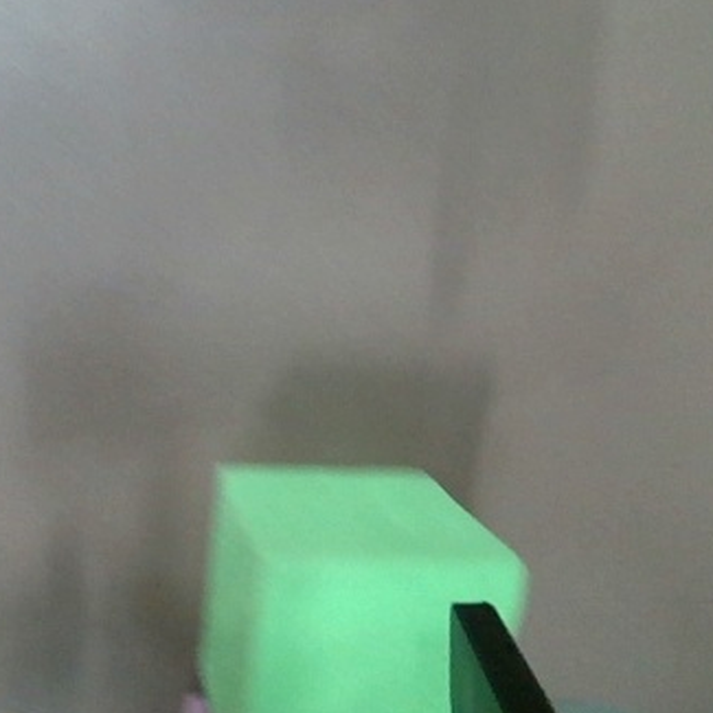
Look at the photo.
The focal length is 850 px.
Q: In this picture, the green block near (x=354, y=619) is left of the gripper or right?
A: right
